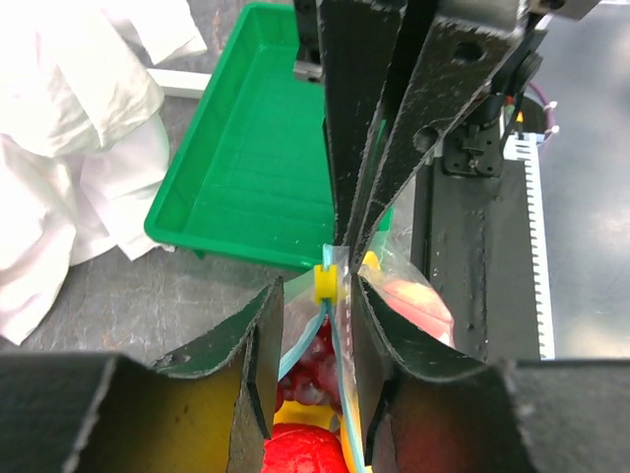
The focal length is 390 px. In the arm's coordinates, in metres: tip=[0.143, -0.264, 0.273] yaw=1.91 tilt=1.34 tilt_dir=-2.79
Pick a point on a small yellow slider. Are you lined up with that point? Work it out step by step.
Small yellow slider: pixel (327, 283)
Spot straight below the gripper: (316, 286)
Error right in the picture ≈ 0.004 m
Error up in the picture ≈ -0.003 m
Picture right, in the arm's axes = (cos(yaw), sin(yaw)) = (cos(1.91), sin(1.91)) = (-0.333, 0.943)
Picture up, in the arm's axes = (-sin(yaw), cos(yaw)) = (-0.943, -0.333)
Move = error right × picture right + error up × picture up = 0.004 × (-0.333, 0.943) + (-0.003) × (-0.943, -0.333) = (0.001, 0.005) m
Target = tip + move = (0.143, -0.264) + (0.001, 0.005) = (0.144, -0.259) m
Distance to move = √(0.001² + 0.005²) = 0.005 m
Lined up (within 0.02 m)? 0.005 < 0.02, so yes
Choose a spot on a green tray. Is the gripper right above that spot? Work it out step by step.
Green tray: pixel (258, 148)
Spot straight below the gripper: (316, 286)
Error right in the picture ≈ -0.095 m
Error up in the picture ≈ 0.278 m
Picture right, in the arm's axes = (cos(yaw), sin(yaw)) = (cos(1.91), sin(1.91)) = (-0.333, 0.943)
Picture up, in the arm's axes = (-sin(yaw), cos(yaw)) = (-0.943, -0.333)
Move = error right × picture right + error up × picture up = -0.095 × (-0.333, 0.943) + 0.278 × (-0.943, -0.333) = (-0.231, -0.182) m
Target = tip + move = (0.143, -0.264) + (-0.231, -0.182) = (-0.088, -0.446) m
Distance to move = √((-0.231)² + (-0.182)²) = 0.294 m
Lined up (within 0.02 m)? 0.294 ≥ 0.02, so no
